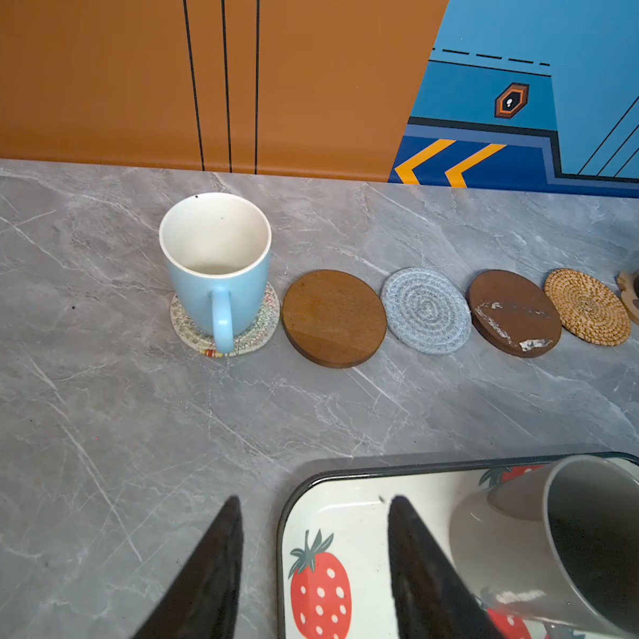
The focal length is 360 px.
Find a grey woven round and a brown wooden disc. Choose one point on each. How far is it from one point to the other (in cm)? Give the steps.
Grey woven round: pixel (423, 302), depth ≈ 40.3 cm
Brown wooden disc: pixel (335, 316), depth ≈ 36.9 cm
Difference across the image ≈ 10.2 cm
Depth difference = 40.3 − 36.9 = 3.4 cm
Straight-line distance = √(difference across the image² + depth difference²) = √(10.2² + 3.4²) = 10.8 cm
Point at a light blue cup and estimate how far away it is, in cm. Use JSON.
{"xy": [214, 229], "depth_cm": 31.0}
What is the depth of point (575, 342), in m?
0.416
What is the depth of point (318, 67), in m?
0.423
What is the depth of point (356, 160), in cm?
52.4
